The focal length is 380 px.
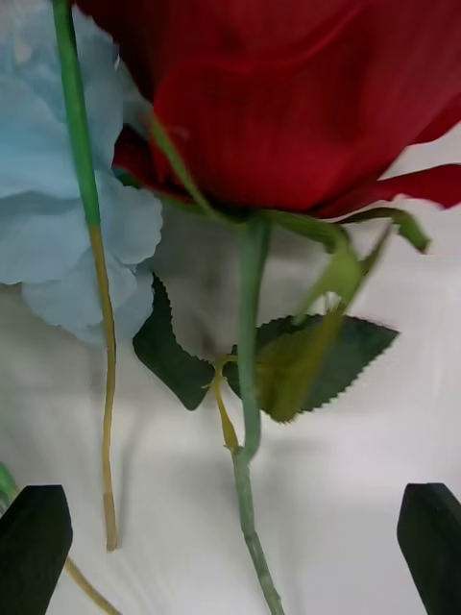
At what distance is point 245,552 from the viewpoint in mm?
162

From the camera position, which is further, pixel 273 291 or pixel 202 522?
pixel 202 522

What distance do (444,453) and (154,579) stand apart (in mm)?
142

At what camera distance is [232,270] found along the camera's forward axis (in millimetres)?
128

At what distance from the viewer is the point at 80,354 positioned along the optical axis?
14.8 centimetres

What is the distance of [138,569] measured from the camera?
17.7 cm

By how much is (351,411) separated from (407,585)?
0.273 feet

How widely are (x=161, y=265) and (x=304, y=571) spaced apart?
14.2 centimetres

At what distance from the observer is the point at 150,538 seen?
17.0 centimetres

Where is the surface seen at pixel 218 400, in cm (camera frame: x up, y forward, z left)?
(-3.4, 14.1, 0.3)

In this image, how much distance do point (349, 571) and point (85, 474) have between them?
0.119 metres

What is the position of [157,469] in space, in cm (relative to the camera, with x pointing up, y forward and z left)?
(-6.7, 15.7, 2.9)

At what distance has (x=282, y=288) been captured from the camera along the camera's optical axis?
0.127 meters

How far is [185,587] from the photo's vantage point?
0.573ft

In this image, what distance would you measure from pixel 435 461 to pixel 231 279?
0.098 metres

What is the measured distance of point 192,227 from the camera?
0.411 ft

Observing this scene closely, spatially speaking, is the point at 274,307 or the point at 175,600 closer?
the point at 274,307

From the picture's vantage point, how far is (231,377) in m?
0.137

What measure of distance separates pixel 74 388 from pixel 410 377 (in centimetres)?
12.7

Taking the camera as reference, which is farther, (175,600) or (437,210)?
(175,600)

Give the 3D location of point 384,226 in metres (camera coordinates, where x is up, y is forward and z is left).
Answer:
(0.026, 0.116, -0.049)
